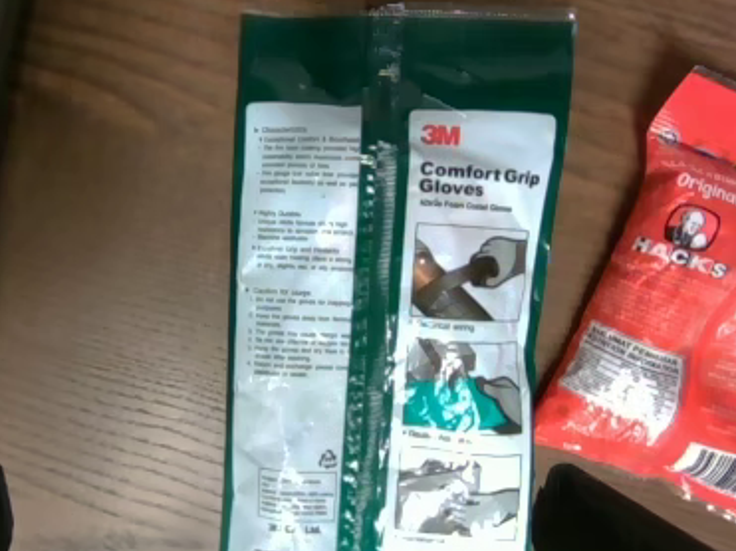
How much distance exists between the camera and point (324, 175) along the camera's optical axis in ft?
0.89

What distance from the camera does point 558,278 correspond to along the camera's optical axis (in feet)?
0.98

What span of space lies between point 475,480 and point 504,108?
15.6 cm

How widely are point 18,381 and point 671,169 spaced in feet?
0.97

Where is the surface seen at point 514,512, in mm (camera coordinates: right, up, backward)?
(61, -101, -285)

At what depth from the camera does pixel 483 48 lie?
277 mm

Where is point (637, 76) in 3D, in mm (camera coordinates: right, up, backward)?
(113, 85, -295)

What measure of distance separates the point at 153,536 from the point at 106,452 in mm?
45

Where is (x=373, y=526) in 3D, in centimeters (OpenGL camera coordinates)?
(0.2, -10.9, -28.3)

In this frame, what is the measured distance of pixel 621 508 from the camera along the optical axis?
84 millimetres

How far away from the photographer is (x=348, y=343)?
279 millimetres

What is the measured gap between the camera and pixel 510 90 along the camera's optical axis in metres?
0.28

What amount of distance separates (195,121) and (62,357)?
0.410 feet

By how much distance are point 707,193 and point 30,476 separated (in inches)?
12.36

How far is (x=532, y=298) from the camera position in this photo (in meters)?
0.28

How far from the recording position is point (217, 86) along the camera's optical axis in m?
0.28

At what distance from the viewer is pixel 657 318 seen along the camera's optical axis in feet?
0.89
